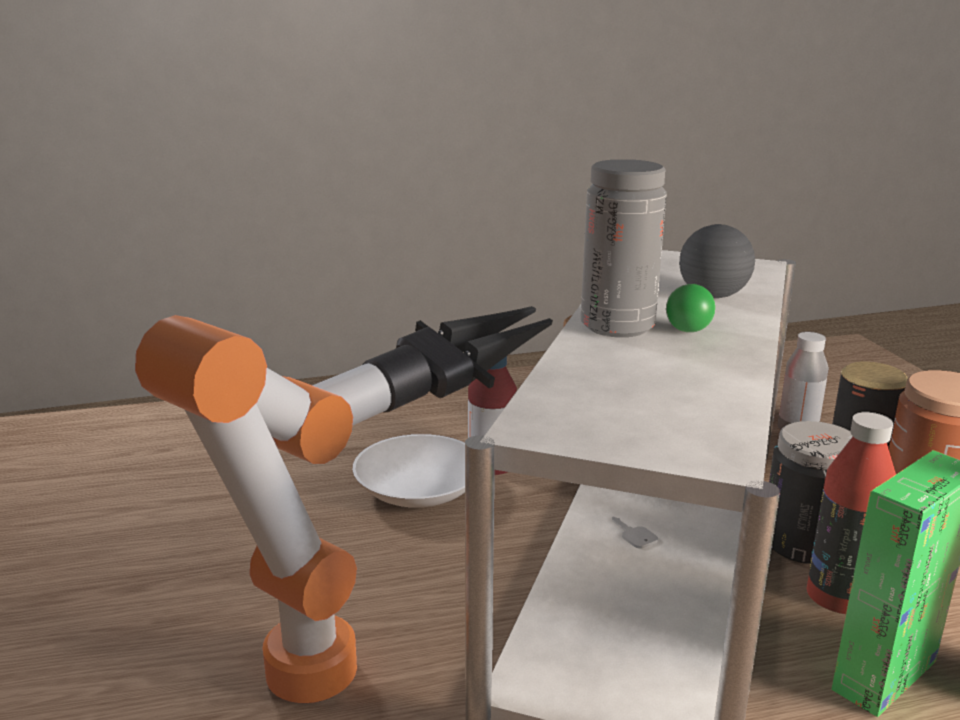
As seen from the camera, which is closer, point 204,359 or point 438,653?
point 204,359

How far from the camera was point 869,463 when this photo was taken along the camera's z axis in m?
0.729

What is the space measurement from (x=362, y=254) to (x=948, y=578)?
2.715 metres

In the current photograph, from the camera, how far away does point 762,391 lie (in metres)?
0.645

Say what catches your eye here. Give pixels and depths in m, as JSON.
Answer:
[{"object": "jar", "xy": [623, 247], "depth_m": 0.706}, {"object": "bowl", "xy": [413, 470], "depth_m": 0.988}]

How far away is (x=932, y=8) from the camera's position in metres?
3.544

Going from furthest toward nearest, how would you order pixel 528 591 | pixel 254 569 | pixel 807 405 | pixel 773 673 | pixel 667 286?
pixel 807 405, pixel 667 286, pixel 528 591, pixel 773 673, pixel 254 569

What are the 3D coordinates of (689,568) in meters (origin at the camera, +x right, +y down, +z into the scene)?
(0.185, 0.184, 0.803)

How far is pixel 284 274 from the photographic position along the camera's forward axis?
3169 millimetres

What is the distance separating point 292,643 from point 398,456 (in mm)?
345

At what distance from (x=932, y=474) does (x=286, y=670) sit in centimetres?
48.3

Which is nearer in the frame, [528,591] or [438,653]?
[438,653]

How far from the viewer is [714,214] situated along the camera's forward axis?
3.595m

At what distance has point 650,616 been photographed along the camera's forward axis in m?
0.742

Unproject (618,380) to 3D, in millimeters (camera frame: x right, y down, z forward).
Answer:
(101, 15, 661)

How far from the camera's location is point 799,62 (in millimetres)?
3459

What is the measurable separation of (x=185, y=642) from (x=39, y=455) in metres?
0.403

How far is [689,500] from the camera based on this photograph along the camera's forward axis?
53.9 centimetres
